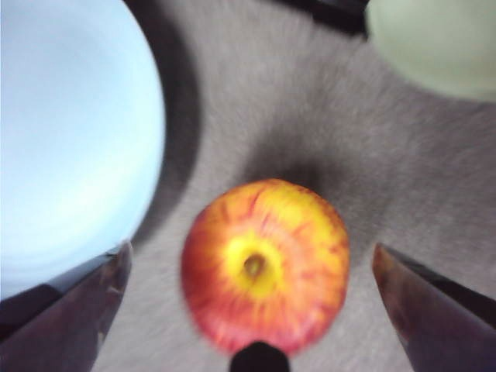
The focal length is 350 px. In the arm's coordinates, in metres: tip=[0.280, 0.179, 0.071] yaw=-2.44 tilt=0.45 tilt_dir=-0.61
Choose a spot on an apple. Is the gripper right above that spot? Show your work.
Apple: pixel (265, 266)
Spot straight below the gripper: (253, 252)
Error right in the picture: about 0.004 m
Error up in the picture: about -0.005 m
Picture right, in the arm's axes = (cos(yaw), sin(yaw)) = (cos(-2.44), sin(-2.44)) = (-0.764, -0.645)
Picture up, in the arm's axes = (-sin(yaw), cos(yaw)) = (0.645, -0.764)
Move = error right * picture right + error up * picture up = 0.004 * (-0.764, -0.645) + (-0.005) * (0.645, -0.764) = (-0.006, 0.001) m
New position = tip + move = (0.280, 0.179) + (-0.006, 0.001) = (0.274, 0.180) m
Distance to move = sqrt((-0.006)^2 + 0.001^2) = 0.006 m
Lined up (within 0.02 m)? 0.006 < 0.02, so yes
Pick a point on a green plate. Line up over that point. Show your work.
Green plate: pixel (434, 43)
Spot straight below the gripper: (253, 252)
Error right in the picture: about 0.066 m
Error up in the picture: about 0.079 m
Picture right, in the arm's axes = (cos(yaw), sin(yaw)) = (cos(-2.44), sin(-2.44)) = (-0.764, -0.645)
Picture up, in the arm's axes = (-sin(yaw), cos(yaw)) = (0.645, -0.764)
Move = error right * picture right + error up * picture up = 0.066 * (-0.764, -0.645) + 0.079 * (0.645, -0.764) = (0.001, -0.103) m
New position = tip + move = (0.280, 0.179) + (0.001, -0.103) = (0.281, 0.076) m
Distance to move = sqrt(0.001^2 + (-0.103)^2) = 0.103 m
Lined up before the move (within 0.02 m)? 0.103 >= 0.02, so no
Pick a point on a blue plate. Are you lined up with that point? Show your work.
Blue plate: pixel (66, 139)
Spot straight below the gripper: (253, 252)
Error right in the picture: about -0.114 m
Error up in the picture: about 0.054 m
Picture right, in the arm's axes = (cos(yaw), sin(yaw)) = (cos(-2.44), sin(-2.44)) = (-0.764, -0.645)
Picture up, in the arm's axes = (-sin(yaw), cos(yaw)) = (0.645, -0.764)
Move = error right * picture right + error up * picture up = -0.114 * (-0.764, -0.645) + 0.054 * (0.645, -0.764) = (0.122, 0.032) m
New position = tip + move = (0.280, 0.179) + (0.122, 0.032) = (0.402, 0.211) m
Distance to move = sqrt(0.122^2 + 0.032^2) = 0.126 m
Lined up (within 0.02 m)? 0.126 >= 0.02, so no
